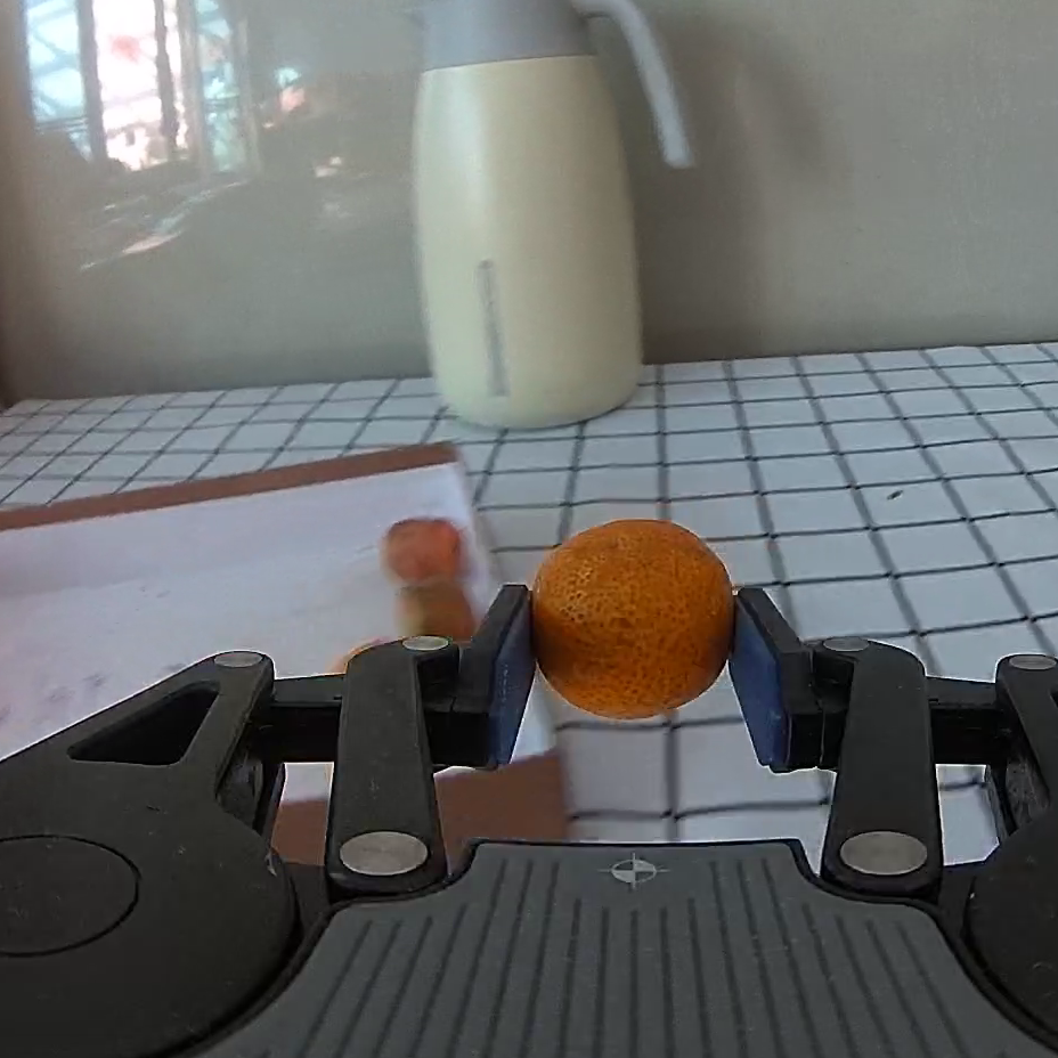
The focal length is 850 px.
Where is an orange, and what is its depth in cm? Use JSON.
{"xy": [633, 619], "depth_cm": 13.5}
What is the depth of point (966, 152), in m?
0.58
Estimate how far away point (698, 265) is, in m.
0.61
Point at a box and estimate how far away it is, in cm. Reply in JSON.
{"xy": [100, 505], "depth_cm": 34.2}
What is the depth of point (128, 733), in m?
0.07
